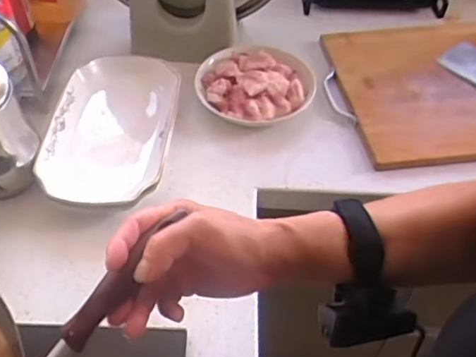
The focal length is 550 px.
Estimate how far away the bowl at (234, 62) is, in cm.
81.6
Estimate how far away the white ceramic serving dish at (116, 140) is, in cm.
75.8
